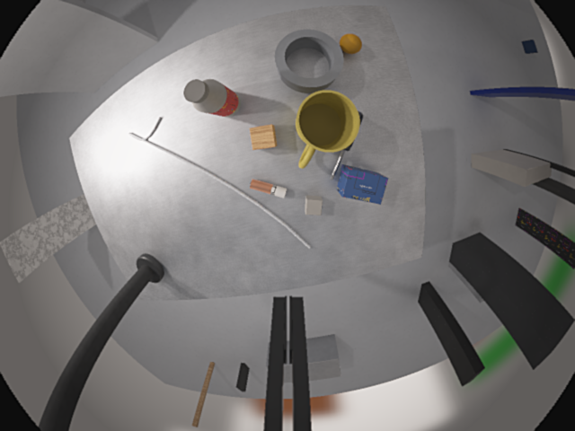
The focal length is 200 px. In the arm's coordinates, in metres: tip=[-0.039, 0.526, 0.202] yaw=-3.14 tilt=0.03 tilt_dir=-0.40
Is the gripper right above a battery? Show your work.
Battery: pixel (268, 188)
Where the gripper would land: (292, 179)
Offset right in the picture: about -0.042 m
Offset up in the picture: about -0.011 m
Picture right, in the arm's axes = (cos(yaw), sin(yaw)) = (cos(-3.14), sin(-3.14)) = (-1.000, -0.002)
Picture up, in the arm's axes = (-sin(yaw), cos(yaw)) = (0.002, -1.000)
Move = offset right * picture right + offset up * picture up = -0.042 * (-1.000, -0.002) + (-0.011) * (0.002, -1.000) = (0.042, 0.011) m
New position = tip + move = (-0.039, 0.526) + (0.042, 0.011) = (0.003, 0.537) m
Distance to move = sqrt(0.042^2 + 0.011^2) = 0.043 m
Lined up (within 0.02 m)? 0.043 >= 0.02, so no
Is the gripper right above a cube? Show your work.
Cube: pixel (263, 136)
Where the gripper would land: (292, 179)
Offset right in the picture: about -0.045 m
Offset up in the picture: about 0.079 m
Picture right, in the arm's axes = (cos(yaw), sin(yaw)) = (cos(-3.14), sin(-3.14)) = (-1.000, -0.002)
Picture up, in the arm's axes = (-sin(yaw), cos(yaw)) = (0.002, -1.000)
Move = offset right * picture right + offset up * picture up = -0.045 * (-1.000, -0.002) + 0.079 * (0.002, -1.000) = (0.045, -0.079) m
New position = tip + move = (-0.039, 0.526) + (0.045, -0.079) = (0.006, 0.447) m
Distance to move = sqrt(0.045^2 + (-0.079)^2) = 0.091 m
Lined up (within 0.02 m)? 0.091 >= 0.02, so no
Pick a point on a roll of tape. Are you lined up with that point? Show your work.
Roll of tape: pixel (309, 42)
Where the gripper would land: (292, 179)
Offset right in the picture: about 0.028 m
Offset up in the picture: about 0.249 m
Picture right, in the arm's axes = (cos(yaw), sin(yaw)) = (cos(-3.14), sin(-3.14)) = (-1.000, -0.002)
Picture up, in the arm's axes = (-sin(yaw), cos(yaw)) = (0.002, -1.000)
Move = offset right * picture right + offset up * picture up = 0.028 * (-1.000, -0.002) + 0.249 * (0.002, -1.000) = (-0.028, -0.249) m
New position = tip + move = (-0.039, 0.526) + (-0.028, -0.249) = (-0.067, 0.277) m
Distance to move = sqrt((-0.028)^2 + (-0.249)^2) = 0.251 m
Lined up (within 0.02 m)? 0.251 >= 0.02, so no
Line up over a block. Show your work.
Block: pixel (314, 205)
Where the gripper would land: (292, 179)
Offset right in the picture: about 0.039 m
Offset up in the picture: about -0.039 m
Picture right, in the arm's axes = (cos(yaw), sin(yaw)) = (cos(-3.14), sin(-3.14)) = (-1.000, -0.002)
Picture up, in the arm's axes = (-sin(yaw), cos(yaw)) = (0.002, -1.000)
Move = offset right * picture right + offset up * picture up = 0.039 * (-1.000, -0.002) + (-0.039) * (0.002, -1.000) = (-0.039, 0.039) m
New position = tip + move = (-0.039, 0.526) + (-0.039, 0.039) = (-0.078, 0.565) m
Distance to move = sqrt((-0.039)^2 + 0.039^2) = 0.055 m
Lined up to begin with (within 0.02 m)? 0.055 >= 0.02, so no
